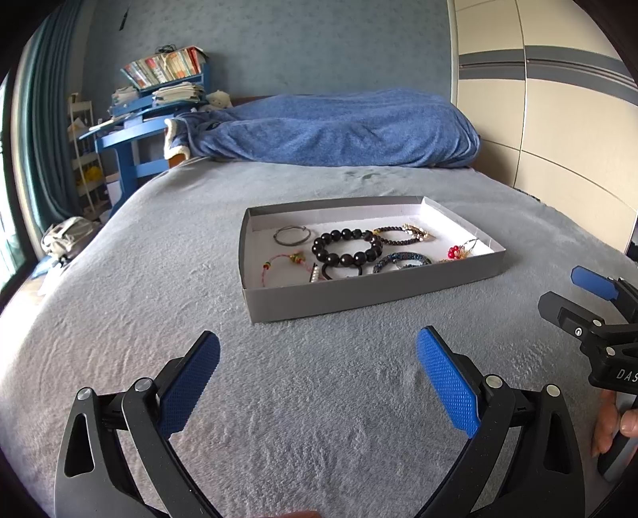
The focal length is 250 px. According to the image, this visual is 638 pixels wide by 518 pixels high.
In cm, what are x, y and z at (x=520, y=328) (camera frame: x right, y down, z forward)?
(19.7, 6.4, 17.5)

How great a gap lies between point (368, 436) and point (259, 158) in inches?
37.93

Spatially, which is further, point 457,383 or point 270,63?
point 270,63

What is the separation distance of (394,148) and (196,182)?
0.753 m

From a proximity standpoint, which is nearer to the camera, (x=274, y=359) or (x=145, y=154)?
(x=274, y=359)

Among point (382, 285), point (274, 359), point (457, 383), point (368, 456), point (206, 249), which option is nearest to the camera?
point (457, 383)

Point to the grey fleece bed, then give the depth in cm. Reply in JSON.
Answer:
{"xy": [279, 398], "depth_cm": 13.8}

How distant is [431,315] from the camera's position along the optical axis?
0.201 metres

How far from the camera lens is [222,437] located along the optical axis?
11.0 cm

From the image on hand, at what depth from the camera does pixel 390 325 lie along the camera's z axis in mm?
194

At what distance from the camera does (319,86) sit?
4.634ft

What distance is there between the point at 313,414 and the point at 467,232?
0.995 ft

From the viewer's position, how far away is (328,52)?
127.2 cm

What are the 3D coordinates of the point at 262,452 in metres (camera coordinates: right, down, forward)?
(-0.032, 0.106, 0.106)

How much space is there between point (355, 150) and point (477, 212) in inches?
23.14

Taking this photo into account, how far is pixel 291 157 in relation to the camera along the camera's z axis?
2.919ft

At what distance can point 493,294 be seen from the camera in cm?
22.2

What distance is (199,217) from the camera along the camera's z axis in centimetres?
39.6
